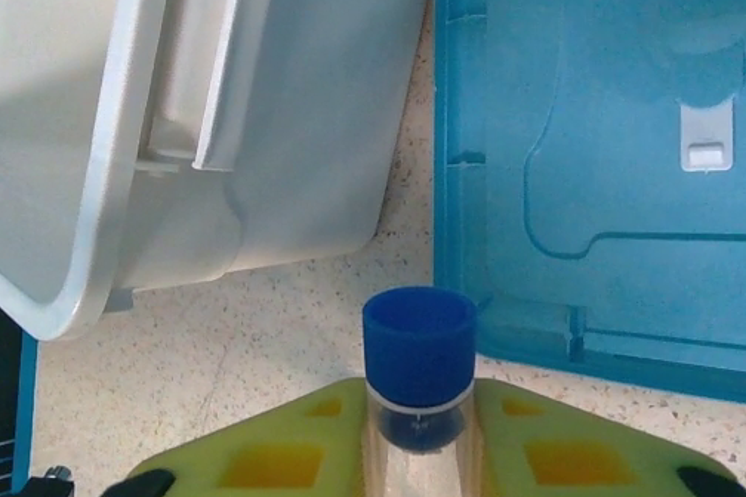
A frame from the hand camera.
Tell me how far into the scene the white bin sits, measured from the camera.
18.5 cm.
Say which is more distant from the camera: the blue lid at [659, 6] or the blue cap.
The blue lid.
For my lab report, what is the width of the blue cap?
1.4 cm.
